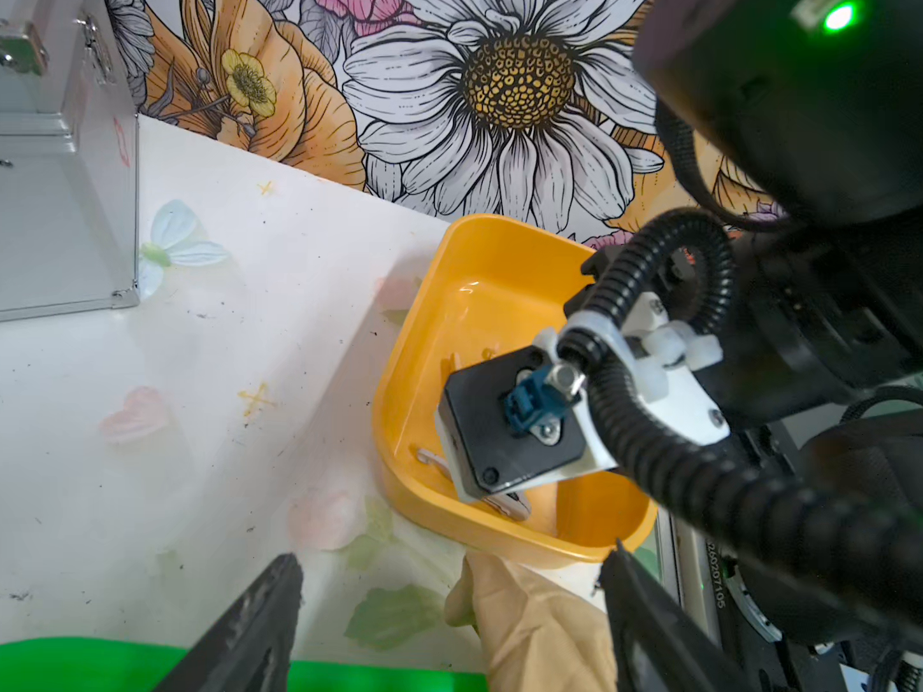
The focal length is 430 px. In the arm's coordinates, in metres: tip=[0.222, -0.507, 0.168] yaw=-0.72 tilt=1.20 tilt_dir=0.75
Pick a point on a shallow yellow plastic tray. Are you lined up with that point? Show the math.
Shallow yellow plastic tray: pixel (502, 279)
Where the gripper would land if lowered vertically: (382, 666)
Offset right in the picture ~ 0.079 m
Offset up in the picture ~ 0.275 m
Picture right, in the arm's axes = (cos(yaw), sin(yaw)) = (cos(-0.72), sin(-0.72)) = (0.752, -0.659)
Picture up, in the arm's axes = (-sin(yaw), cos(yaw)) = (0.659, 0.752)
Move = offset right * picture right + offset up * picture up = 0.079 * (0.752, -0.659) + 0.275 * (0.659, 0.752) = (0.241, 0.155) m
New position = tip + move = (0.222, -0.507) + (0.241, 0.155) = (0.463, -0.352) m
Distance to move = sqrt(0.241**2 + 0.155**2) = 0.287 m
Lined up (within 0.02 m)? 0.287 >= 0.02, so no
